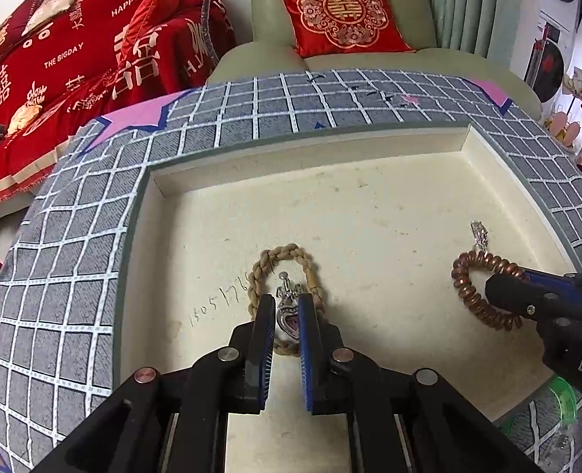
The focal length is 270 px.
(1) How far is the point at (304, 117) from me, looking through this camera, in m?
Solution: Approximately 0.26 meters.
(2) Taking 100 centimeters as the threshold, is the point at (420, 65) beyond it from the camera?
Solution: no
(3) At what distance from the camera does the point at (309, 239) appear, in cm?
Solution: I'd say 17 centimeters.
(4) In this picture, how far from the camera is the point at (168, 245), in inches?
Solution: Roughly 7 inches.
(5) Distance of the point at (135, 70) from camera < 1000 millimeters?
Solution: yes
